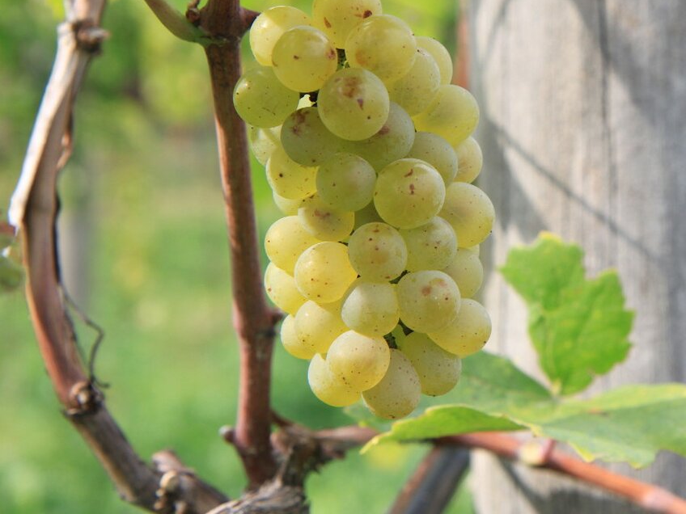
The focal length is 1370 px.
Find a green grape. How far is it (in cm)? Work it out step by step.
Location: (408, 193)
Endpoints: (377, 208), (441, 175)
Span in the image = √((441 − 377)² + (208 − 175)²) = 72 px
Real span ≈ 1.6 cm
Distance = focal length × real span / span in the image = 1370 × 1.6 / 72 = 30.4 cm
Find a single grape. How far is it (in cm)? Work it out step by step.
Location: (353, 103)
Endpoints: (348, 68), (359, 139)
Span in the image = √((359 − 348)² + (139 − 68)²) = 72 px
Real span ≈ 1.5 cm
Distance = focal length × real span / span in the image = 1370 × 1.5 / 72 = 28.5 cm
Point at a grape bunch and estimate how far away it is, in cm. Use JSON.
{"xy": [368, 197], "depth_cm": 30.2}
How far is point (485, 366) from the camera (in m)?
0.412
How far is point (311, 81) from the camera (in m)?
0.293
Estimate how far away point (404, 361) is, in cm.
31.2
